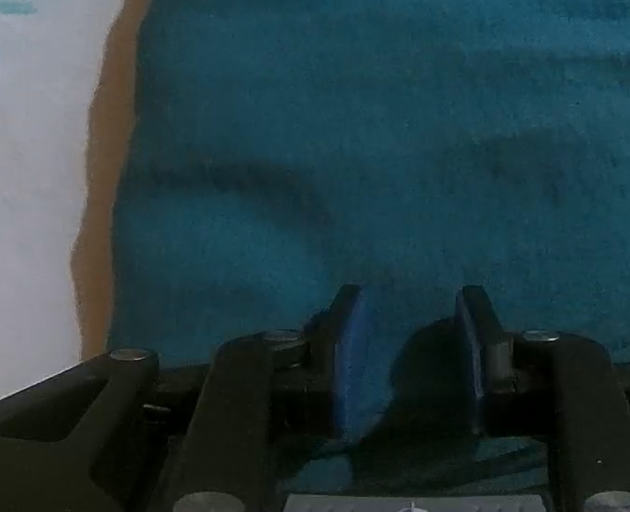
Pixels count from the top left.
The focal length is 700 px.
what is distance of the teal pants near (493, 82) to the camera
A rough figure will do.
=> 6 in.
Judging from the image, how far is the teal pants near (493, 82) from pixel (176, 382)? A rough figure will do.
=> I get 4 in.
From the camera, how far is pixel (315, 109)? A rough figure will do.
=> It's roughly 7 in from the lens.
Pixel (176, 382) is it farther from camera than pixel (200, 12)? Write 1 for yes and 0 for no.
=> 0
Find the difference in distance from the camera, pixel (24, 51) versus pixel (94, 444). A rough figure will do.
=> By about 7 in.
